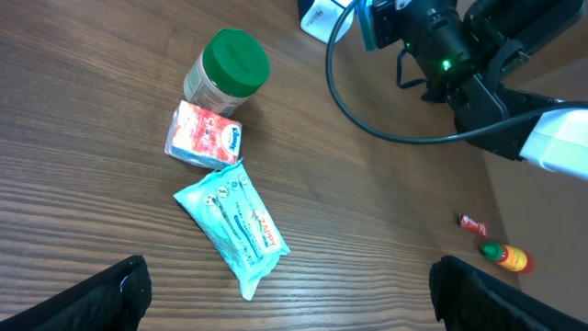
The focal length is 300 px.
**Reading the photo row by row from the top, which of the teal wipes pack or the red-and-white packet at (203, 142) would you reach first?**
the red-and-white packet

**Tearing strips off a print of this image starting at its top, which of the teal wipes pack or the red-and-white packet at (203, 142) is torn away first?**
the red-and-white packet

